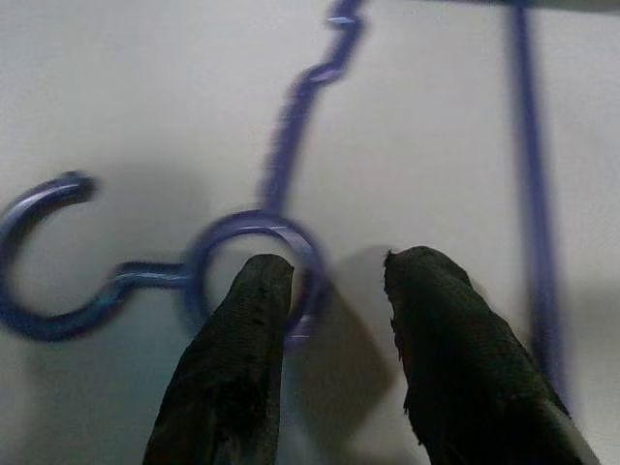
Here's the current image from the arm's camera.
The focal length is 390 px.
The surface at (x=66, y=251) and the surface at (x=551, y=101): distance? 16.6 centimetres.
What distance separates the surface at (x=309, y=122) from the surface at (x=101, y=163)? 7.0 centimetres.
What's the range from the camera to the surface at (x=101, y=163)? 12.7 centimetres.
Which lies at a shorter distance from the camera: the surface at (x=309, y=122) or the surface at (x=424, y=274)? The surface at (x=424, y=274).
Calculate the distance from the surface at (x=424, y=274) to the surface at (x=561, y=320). 5.7 centimetres.
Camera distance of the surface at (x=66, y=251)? 11.5 centimetres.
